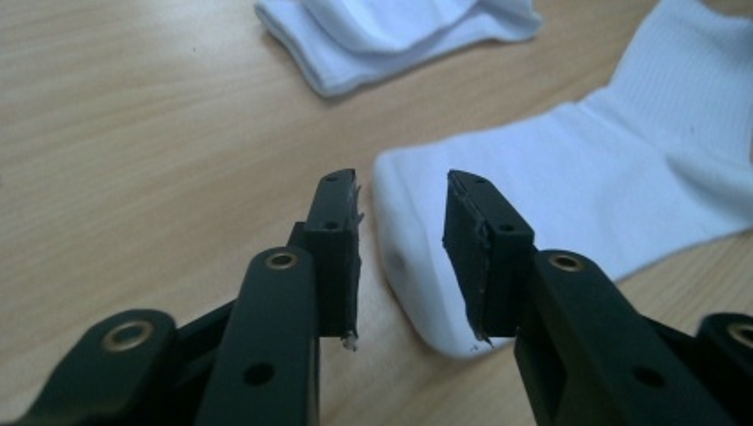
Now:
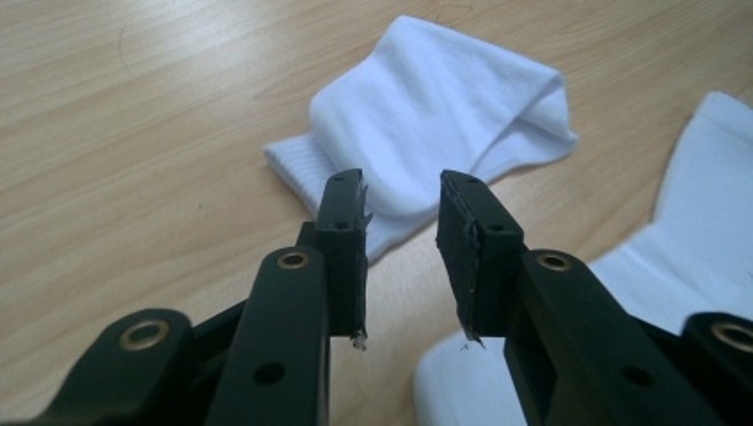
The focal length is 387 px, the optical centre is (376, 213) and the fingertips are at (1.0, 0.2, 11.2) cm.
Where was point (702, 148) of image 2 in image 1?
[658, 36]
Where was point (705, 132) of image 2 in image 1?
[663, 23]
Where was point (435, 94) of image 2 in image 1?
out of view
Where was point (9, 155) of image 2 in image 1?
out of view
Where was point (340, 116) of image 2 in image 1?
out of view
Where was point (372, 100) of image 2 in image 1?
out of view
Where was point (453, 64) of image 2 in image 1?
out of view
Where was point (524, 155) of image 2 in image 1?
[492, 29]
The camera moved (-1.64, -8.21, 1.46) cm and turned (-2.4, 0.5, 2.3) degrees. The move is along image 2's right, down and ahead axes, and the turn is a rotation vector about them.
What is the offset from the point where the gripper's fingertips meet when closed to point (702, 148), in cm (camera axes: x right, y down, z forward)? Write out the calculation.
Match in image 1: (658, 36)
Lens distortion: small
With the camera's turn undone = (658, 36) rotated by (2.4, -0.5, -2.3) degrees = (651, 6)
Parallax in y = 6 - 148 = -142 px
Pixels from centre = 6 - 213 = -207 px
Depth = (focal length * move down - pixels from centre * move ahead) / parallax = (387 * (-8.21) - (-207) * 1.46) / (-142) = (-3177.27 - (-302.22)) / (-142) = -2875.05 / (-142) = 20.2 cm
Right of the camera ~ 17.2 cm
Down from the camera ~ -3.5 cm
Offset = (right, down, depth) - fingertips = (17.2, -3.5, 20.2) - (1.0, 0.2, 11.2) = (16.2, -3.7, 9.0) cm
Between the fingers? no
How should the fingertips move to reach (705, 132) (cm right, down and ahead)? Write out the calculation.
Match in image 1: (663, 23)
Lens distortion: small
With the camera's turn undone = (663, 23) rotated by (2.4, -0.5, -2.3) degrees = (656, -8)
Parallax in y = -8 - 132 = -140 px
Pixels from centre = -8 - 213 = -221 px
Depth = (focal length * move down - pixels from centre * move ahead) / parallax = (387 * (-8.21) - (-221) * 1.46) / (-140) = (-3177.27 - (-322.66)) / (-140) = -2854.61 / (-140) = 20.4 cm
Right of the camera ~ 17.6 cm
Down from the camera ~ -4.3 cm
Offset = (right, down, depth) - fingertips = (17.6, -4.3, 20.4) - (1.0, 0.2, 11.2) = (16.6, -4.5, 9.2) cm
Between the fingers? no
